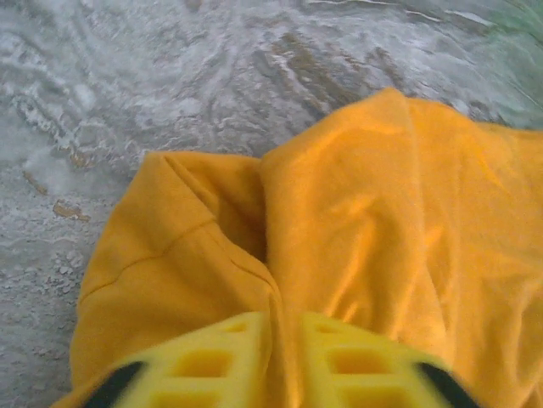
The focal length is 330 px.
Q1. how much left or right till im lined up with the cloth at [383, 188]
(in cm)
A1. right 4.0

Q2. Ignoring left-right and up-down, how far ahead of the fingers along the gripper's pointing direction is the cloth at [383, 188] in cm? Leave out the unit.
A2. 5.2

